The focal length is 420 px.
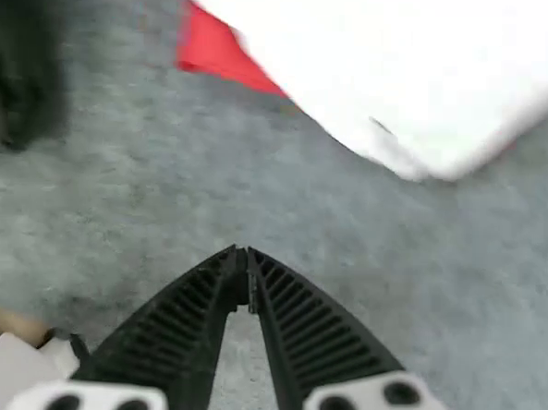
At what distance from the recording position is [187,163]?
21.8cm

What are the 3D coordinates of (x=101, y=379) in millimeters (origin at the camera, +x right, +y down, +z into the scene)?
(-33, 33, 81)

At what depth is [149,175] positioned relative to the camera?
0.220 meters

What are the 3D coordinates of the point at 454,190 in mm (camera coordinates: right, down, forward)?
(100, -8, 235)

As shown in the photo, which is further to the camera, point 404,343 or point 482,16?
point 404,343

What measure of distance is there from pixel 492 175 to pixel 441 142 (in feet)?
0.252

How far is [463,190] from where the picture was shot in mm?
235

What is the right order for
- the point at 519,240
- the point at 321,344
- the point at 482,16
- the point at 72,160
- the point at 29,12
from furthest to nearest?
the point at 519,240
the point at 72,160
the point at 29,12
the point at 482,16
the point at 321,344

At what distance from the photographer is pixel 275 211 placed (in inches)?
9.12

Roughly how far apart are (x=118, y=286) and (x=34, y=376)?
0.063 m

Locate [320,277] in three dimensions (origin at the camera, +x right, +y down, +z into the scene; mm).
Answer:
(28, 43, 251)

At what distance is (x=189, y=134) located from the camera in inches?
8.36

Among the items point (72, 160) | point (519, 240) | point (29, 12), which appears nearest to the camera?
point (29, 12)

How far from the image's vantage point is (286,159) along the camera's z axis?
221mm

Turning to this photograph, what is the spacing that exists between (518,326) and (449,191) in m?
0.114

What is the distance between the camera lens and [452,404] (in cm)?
29.9

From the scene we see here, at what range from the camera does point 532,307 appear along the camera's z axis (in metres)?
0.270

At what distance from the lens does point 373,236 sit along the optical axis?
243 mm

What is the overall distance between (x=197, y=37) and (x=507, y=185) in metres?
0.183

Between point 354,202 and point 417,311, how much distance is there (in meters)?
0.089

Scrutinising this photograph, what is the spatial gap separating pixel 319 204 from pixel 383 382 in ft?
0.514

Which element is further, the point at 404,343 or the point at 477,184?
the point at 404,343

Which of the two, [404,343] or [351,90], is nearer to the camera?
[351,90]
